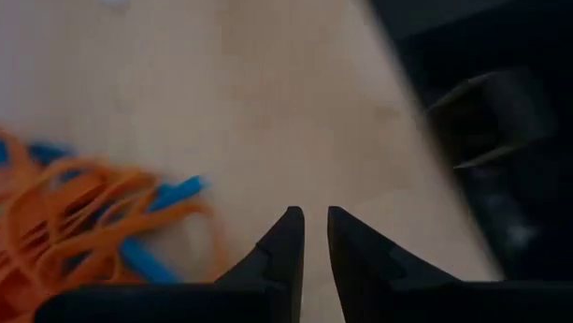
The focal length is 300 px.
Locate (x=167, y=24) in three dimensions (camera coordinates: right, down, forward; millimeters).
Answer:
(-75, -86, 192)

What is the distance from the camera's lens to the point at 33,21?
17.1cm

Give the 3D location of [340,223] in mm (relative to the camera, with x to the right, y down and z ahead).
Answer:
(16, 18, 89)

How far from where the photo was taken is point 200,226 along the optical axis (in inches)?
5.95

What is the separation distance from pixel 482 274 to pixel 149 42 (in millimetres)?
246

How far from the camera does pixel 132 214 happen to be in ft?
0.441

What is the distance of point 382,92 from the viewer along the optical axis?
216mm

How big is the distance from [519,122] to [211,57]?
18.1 cm

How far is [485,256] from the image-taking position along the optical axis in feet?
0.603

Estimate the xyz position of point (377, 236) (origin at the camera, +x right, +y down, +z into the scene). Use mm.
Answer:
(24, 20, 79)

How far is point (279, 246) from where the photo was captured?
0.073 meters

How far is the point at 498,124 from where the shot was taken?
162mm

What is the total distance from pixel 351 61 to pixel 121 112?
0.154m

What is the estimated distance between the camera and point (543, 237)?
0.177m

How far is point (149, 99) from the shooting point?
0.170 metres

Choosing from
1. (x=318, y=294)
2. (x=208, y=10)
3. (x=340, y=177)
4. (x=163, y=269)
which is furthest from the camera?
(x=208, y=10)

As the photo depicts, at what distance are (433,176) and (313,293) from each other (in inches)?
4.38

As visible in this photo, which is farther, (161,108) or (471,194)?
(471,194)

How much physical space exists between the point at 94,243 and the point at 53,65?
0.106m

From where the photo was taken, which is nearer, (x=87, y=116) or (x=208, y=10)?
(x=87, y=116)

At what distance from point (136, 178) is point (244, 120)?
0.067 metres

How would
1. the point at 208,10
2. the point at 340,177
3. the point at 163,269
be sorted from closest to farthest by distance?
the point at 163,269 < the point at 340,177 < the point at 208,10

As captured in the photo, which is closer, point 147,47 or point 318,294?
point 318,294
